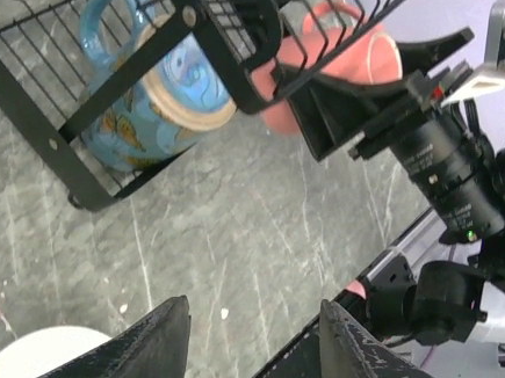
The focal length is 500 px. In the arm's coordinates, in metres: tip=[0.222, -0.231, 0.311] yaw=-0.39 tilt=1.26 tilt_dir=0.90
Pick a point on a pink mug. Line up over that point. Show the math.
Pink mug: pixel (366, 65)
Going straight down, the gripper lands at: (25, 349)
Error right in the image ~ 0.175 m
Error up in the image ~ 0.215 m
Image right, in the arm's axes = (cos(yaw), sin(yaw)) = (cos(-0.39), sin(-0.39)) = (0.925, -0.380)
Image up, in the arm's axes = (-sin(yaw), cos(yaw)) = (0.380, 0.925)
Move = error right * image right + error up * image up = 0.175 * (0.925, -0.380) + 0.215 * (0.380, 0.925) = (0.244, 0.132) m
New position = tip + move = (0.222, -0.231) + (0.244, 0.132) = (0.466, -0.099) m
Length of the move = sqrt(0.244**2 + 0.132**2) = 0.277 m
Lined up before moving (within 0.02 m)? 0.277 >= 0.02, so no
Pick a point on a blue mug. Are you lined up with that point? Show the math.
Blue mug: pixel (178, 106)
Going straight down, the gripper lands at: (25, 349)
Error right in the image ~ 0.053 m
Error up in the image ~ 0.160 m
Image right, in the arm's axes = (cos(yaw), sin(yaw)) = (cos(-0.39), sin(-0.39)) = (0.925, -0.380)
Image up, in the arm's axes = (-sin(yaw), cos(yaw)) = (0.380, 0.925)
Move = error right * image right + error up * image up = 0.053 * (0.925, -0.380) + 0.160 * (0.380, 0.925) = (0.110, 0.128) m
New position = tip + move = (0.222, -0.231) + (0.110, 0.128) = (0.332, -0.103) m
Length of the move = sqrt(0.110**2 + 0.128**2) = 0.169 m
Lined up (within 0.02 m)? 0.169 >= 0.02, so no
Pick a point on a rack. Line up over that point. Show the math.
Rack: pixel (2, 13)
Going straight down, the gripper lands at: (25, 349)
Error right in the image ~ -0.040 m
Error up in the image ~ 0.270 m
Image right, in the arm's axes = (cos(yaw), sin(yaw)) = (cos(-0.39), sin(-0.39)) = (0.925, -0.380)
Image up, in the arm's axes = (-sin(yaw), cos(yaw)) = (0.380, 0.925)
Move = error right * image right + error up * image up = -0.040 * (0.925, -0.380) + 0.270 * (0.380, 0.925) = (0.066, 0.265) m
New position = tip + move = (0.222, -0.231) + (0.066, 0.265) = (0.288, 0.034) m
Length of the move = sqrt(0.066**2 + 0.265**2) = 0.273 m
Lined up before moving (within 0.02 m)? 0.273 >= 0.02, so no
